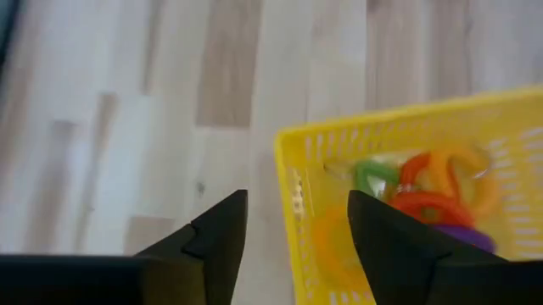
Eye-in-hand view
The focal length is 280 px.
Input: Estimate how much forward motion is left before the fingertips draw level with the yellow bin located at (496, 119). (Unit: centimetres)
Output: 6.8
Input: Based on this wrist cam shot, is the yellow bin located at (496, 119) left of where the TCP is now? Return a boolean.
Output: False
